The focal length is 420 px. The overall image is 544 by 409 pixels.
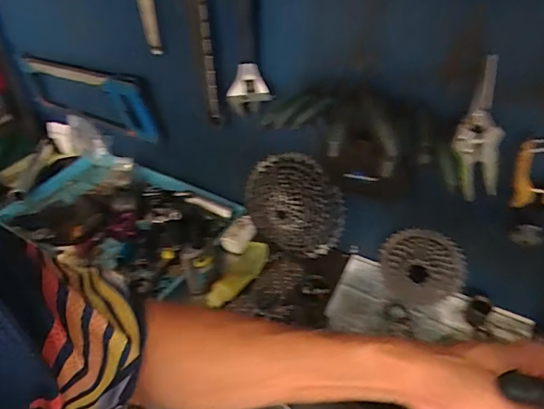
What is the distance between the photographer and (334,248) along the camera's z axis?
756 millimetres

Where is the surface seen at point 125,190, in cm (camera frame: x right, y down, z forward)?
(-32.4, -3.1, 92.8)

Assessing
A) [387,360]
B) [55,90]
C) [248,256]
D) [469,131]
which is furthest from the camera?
[55,90]

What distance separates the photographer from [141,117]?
858 millimetres

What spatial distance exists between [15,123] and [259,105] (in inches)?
29.34

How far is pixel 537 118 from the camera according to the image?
1.761ft

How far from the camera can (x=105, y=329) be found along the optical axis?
0.967 ft

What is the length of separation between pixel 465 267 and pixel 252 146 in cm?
41.3

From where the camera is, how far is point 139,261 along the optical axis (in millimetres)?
775

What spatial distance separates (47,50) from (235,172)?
19.54 inches

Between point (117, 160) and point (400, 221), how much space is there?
664mm

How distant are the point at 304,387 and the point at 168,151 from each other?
0.672 metres

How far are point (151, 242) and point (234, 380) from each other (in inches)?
21.88

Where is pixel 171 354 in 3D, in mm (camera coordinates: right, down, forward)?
(-83, 124, 348)

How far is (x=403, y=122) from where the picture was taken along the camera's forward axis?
1.787 feet

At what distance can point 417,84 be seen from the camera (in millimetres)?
560

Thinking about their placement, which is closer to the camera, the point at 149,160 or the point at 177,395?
the point at 177,395

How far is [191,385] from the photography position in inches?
13.81

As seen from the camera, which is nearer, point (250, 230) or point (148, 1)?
point (148, 1)

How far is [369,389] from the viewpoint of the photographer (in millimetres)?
338

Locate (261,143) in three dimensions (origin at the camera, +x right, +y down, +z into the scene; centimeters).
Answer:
(-1.9, -11.0, 77.1)

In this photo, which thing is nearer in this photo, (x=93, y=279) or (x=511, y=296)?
(x=93, y=279)

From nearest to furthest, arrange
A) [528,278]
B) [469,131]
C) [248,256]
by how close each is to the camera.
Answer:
1. [469,131]
2. [528,278]
3. [248,256]
